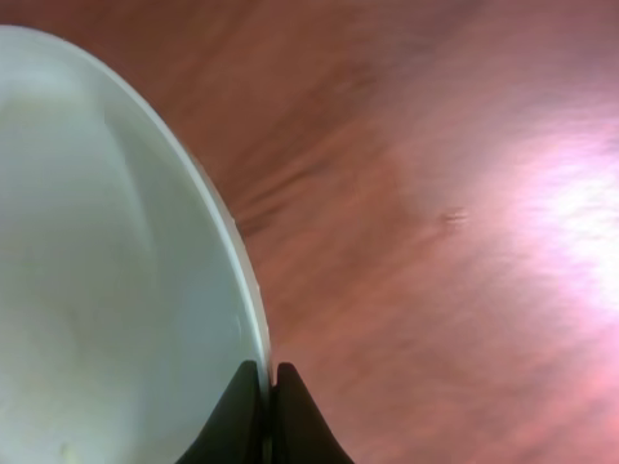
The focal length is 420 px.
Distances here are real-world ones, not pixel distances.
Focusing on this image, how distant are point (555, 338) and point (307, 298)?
0.15 metres

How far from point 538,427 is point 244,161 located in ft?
0.85

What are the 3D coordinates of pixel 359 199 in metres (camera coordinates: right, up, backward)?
(0.028, 0.019, -0.245)

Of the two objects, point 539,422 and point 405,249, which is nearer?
point 405,249

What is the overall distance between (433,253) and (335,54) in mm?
126

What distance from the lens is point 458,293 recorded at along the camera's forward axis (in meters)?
0.26

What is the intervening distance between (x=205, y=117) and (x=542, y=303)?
227 mm

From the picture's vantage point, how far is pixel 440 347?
0.27 m

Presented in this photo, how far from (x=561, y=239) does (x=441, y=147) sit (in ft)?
0.29

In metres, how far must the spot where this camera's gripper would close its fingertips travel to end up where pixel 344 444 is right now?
0.23

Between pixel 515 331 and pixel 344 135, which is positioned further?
pixel 515 331

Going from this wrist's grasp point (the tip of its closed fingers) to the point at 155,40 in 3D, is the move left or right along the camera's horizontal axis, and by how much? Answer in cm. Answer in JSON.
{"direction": "left", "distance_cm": 7.4}

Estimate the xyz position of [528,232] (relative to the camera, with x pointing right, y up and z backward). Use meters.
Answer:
(0.124, 0.000, -0.252)

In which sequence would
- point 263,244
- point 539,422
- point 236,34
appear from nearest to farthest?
point 236,34 < point 263,244 < point 539,422

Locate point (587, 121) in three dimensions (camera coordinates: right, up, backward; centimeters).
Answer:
(14.5, 5.8, -23.4)

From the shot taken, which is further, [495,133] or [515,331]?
[515,331]

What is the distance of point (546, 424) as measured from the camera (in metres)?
0.29

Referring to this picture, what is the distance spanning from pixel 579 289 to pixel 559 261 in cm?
2.3

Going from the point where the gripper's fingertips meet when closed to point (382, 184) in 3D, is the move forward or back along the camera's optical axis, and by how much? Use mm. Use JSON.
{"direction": "forward", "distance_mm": 149}

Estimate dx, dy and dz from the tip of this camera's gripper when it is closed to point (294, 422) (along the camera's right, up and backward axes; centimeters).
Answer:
(0.8, 0.5, 2.9)

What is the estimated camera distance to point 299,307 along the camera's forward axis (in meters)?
0.26

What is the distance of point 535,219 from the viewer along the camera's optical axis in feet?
0.82

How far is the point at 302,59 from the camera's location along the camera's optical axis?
223 mm

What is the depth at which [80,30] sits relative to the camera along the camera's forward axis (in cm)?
22.0

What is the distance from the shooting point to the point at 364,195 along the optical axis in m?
0.24

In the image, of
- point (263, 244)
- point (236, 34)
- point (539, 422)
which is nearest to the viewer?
point (236, 34)

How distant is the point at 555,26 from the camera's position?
22.1 centimetres
